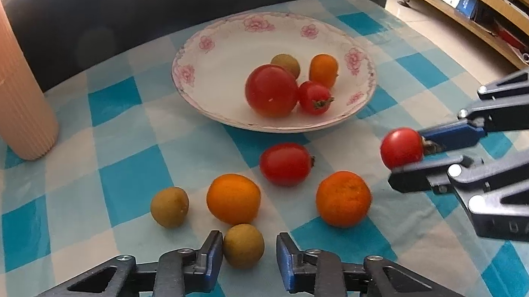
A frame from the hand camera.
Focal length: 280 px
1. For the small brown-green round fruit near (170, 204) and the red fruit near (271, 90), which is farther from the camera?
I think the red fruit.
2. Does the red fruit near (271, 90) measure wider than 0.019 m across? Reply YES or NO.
YES.
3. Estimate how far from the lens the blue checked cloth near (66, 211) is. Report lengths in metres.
The camera is 0.19 m from the blue checked cloth near (66, 211).
